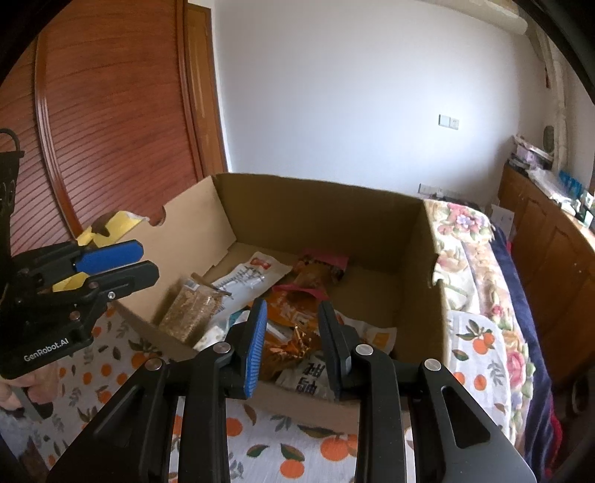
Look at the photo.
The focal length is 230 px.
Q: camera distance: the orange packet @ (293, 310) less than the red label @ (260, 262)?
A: yep
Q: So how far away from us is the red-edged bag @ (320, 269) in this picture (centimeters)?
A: 28.5 cm
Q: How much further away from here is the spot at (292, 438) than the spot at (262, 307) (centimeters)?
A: 4.4 cm
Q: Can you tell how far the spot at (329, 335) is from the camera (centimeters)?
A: 8.5 cm
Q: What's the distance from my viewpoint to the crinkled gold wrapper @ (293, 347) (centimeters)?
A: 20.3 cm
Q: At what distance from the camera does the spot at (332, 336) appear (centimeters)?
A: 8.3 cm
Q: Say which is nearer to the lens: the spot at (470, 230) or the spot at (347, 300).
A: the spot at (347, 300)
